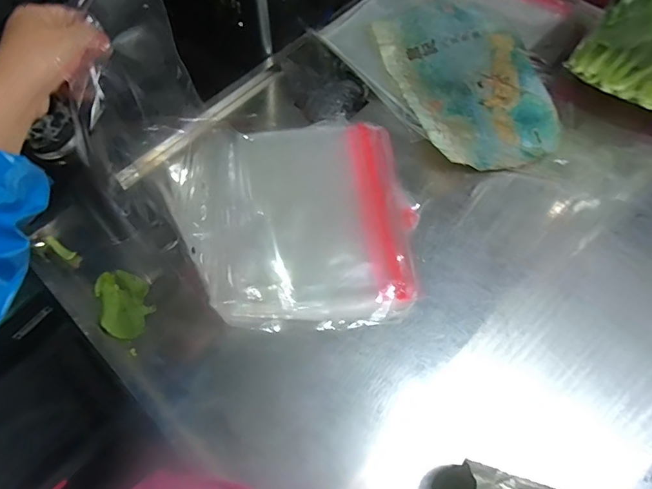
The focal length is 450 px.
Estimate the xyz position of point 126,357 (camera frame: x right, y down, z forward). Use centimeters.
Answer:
(-26.5, 15.0, 57.9)

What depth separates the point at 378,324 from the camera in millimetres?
615

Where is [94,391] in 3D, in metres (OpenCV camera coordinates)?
(-0.410, 0.261, 0.767)

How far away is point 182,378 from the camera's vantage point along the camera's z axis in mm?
581

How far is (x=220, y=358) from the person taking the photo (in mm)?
594

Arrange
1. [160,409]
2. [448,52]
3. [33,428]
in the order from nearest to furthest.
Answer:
[160,409]
[33,428]
[448,52]

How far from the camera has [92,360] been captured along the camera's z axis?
0.774 m

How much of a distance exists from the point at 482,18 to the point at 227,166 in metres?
0.563

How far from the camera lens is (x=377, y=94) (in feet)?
2.572

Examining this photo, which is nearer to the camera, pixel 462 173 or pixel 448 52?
pixel 462 173

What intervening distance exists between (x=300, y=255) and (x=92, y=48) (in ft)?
1.175

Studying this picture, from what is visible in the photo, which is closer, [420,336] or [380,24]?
[420,336]

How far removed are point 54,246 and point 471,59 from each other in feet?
2.533

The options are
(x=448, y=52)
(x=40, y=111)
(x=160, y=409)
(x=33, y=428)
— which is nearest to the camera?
(x=40, y=111)

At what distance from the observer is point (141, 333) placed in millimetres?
601

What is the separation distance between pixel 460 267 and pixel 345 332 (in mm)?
193

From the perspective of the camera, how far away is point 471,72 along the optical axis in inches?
32.36

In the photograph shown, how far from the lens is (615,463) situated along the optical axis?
1.818 ft

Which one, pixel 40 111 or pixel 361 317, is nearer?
pixel 40 111

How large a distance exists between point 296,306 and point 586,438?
0.384 m

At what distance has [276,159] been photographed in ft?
2.281

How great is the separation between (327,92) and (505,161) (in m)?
0.309

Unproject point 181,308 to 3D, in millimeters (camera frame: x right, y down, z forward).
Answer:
(-203, 90, 616)
